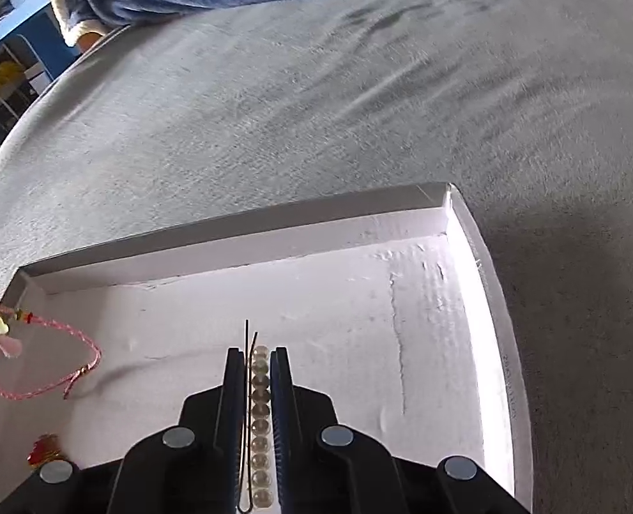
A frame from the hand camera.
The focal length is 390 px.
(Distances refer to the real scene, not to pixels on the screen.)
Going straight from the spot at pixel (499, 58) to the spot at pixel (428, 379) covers 31.1 centimetres.
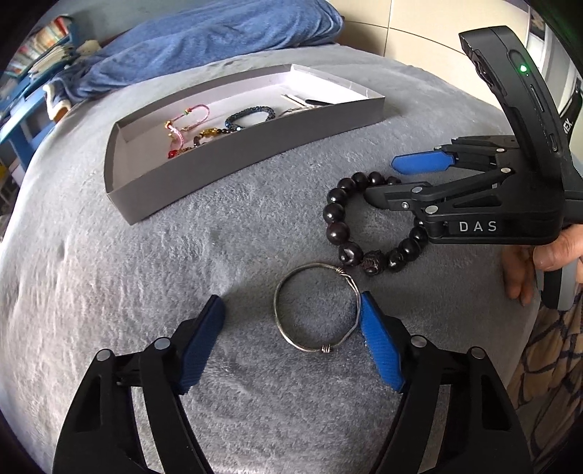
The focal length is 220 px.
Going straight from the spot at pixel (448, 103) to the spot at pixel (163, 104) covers 54.8 centimetres.
